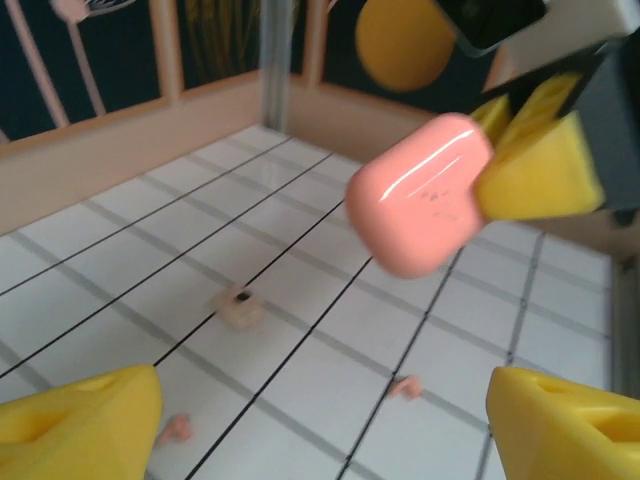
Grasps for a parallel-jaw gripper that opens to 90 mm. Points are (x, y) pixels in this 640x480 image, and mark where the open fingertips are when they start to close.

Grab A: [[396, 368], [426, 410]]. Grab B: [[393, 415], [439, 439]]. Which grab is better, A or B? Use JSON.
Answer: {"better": "A", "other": "misses"}

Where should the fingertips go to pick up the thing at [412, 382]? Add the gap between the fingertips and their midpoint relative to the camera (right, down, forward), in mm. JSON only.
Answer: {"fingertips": [[398, 372], [418, 409]], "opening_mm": 42, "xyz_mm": [89, 146, 390]}

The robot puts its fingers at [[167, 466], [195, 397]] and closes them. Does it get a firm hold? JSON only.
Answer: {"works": true}

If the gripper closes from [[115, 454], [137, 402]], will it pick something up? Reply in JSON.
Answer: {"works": false, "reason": "misses"}

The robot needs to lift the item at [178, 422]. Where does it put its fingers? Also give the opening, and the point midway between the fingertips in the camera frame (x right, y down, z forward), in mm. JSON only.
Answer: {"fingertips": [[171, 456], [189, 405]], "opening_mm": 44, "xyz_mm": [-117, 160, 336]}

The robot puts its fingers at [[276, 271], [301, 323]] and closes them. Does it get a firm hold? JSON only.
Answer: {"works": false, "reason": "misses"}

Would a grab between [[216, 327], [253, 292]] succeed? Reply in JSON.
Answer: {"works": true}

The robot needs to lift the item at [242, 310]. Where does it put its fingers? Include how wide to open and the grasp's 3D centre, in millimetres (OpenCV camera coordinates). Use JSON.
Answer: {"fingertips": [[219, 340], [263, 289]], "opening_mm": 87, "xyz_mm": [-83, 79, 440]}

